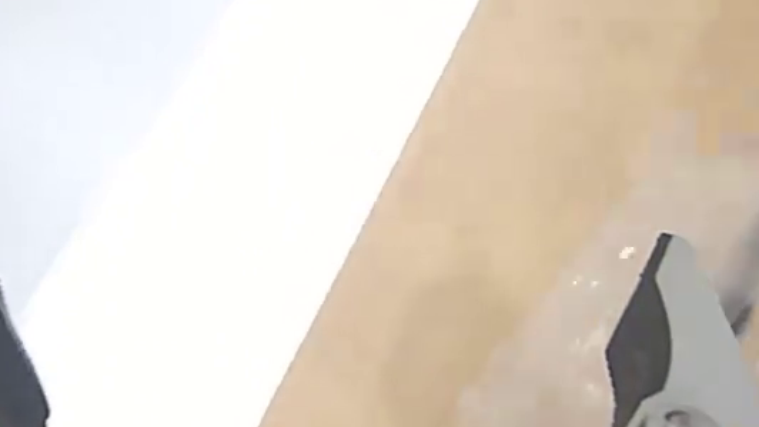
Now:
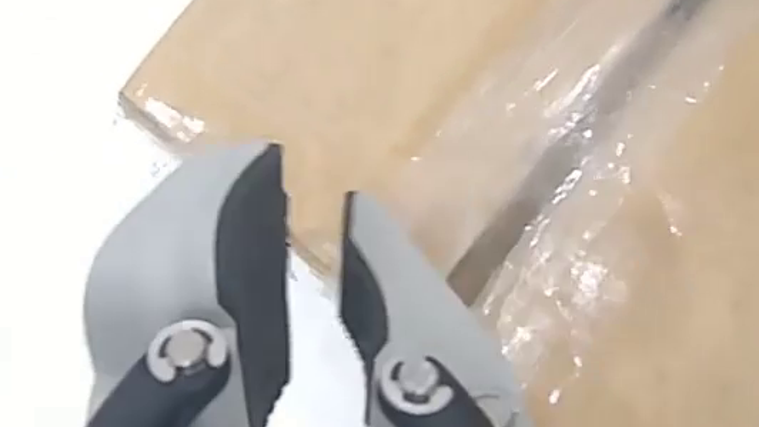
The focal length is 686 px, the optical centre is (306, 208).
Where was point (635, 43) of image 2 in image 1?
hidden
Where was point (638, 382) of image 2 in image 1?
out of view
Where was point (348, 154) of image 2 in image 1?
out of view
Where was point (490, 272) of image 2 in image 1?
out of view
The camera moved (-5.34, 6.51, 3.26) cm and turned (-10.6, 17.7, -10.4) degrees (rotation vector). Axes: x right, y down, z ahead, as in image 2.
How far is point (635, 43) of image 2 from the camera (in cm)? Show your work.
Match in image 1: hidden, so can't triangulate
Estimated depth ~ 19.1 cm
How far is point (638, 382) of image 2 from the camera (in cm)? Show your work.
Match in image 1: out of view, so can't triangulate
Estimated depth ~ 17.2 cm
